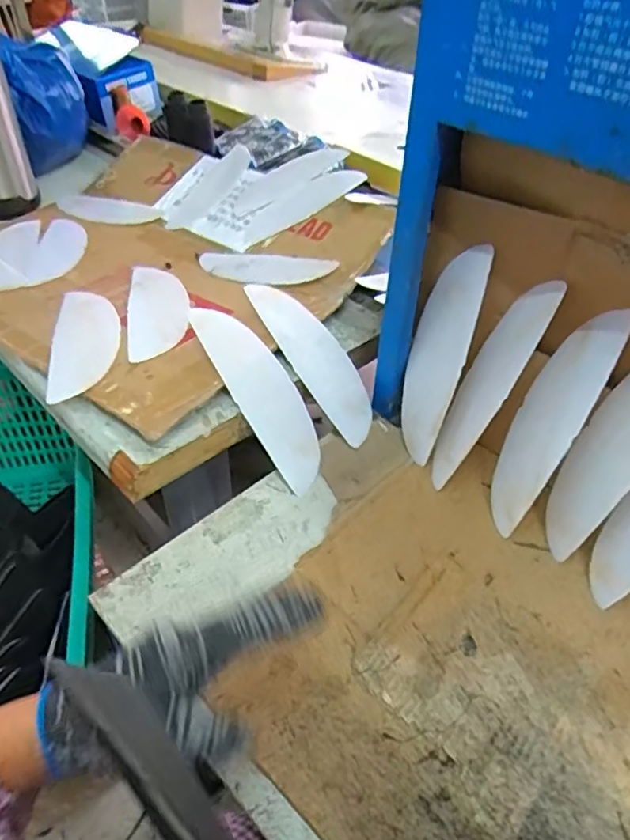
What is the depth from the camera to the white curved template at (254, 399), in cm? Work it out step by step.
Edge pixels: (195, 308), (309, 488)
True size parallel to the image plane ≈ 22.8 cm
Size in the image = √((309 - 195)² + (488 - 308)²) = 213 px
Focal length ≈ 590 px
Depth = focal length · true size / size in the image = 590 · 22.8 / 213 = 63.2 cm
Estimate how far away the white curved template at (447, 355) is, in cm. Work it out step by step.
Edge pixels: (475, 246), (413, 462)
True size parallel to the image plane ≈ 23.4 cm
Size in the image = √((475 - 413)² + (462 - 246)²) = 225 px
Depth = focal length · true size / size in the image = 590 · 23.4 / 225 = 61.4 cm
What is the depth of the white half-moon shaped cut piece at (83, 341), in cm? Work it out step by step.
Edge pixels: (84, 291), (67, 401)
True size parallel to the image plane ≈ 12.5 cm
Size in the image = √((84 - 67)² + (401 - 291)²) = 111 px
Depth = focal length · true size / size in the image = 590 · 12.5 / 111 = 66.4 cm
